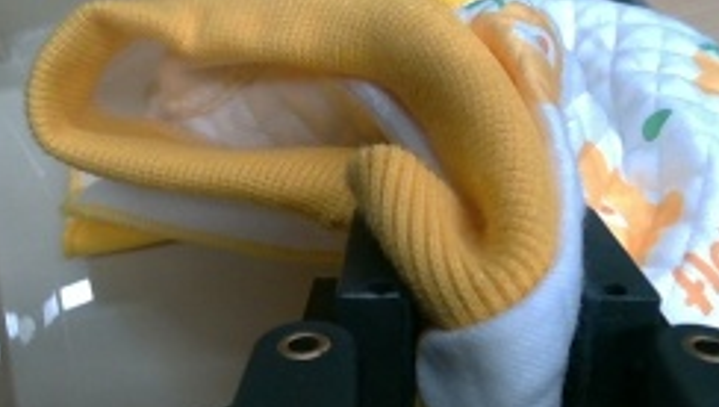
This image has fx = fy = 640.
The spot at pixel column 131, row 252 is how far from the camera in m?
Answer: 0.204 metres
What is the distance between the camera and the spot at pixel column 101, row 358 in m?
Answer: 0.189 metres
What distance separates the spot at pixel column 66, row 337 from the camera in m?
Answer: 0.190 metres
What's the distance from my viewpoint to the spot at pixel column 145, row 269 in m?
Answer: 0.203 metres
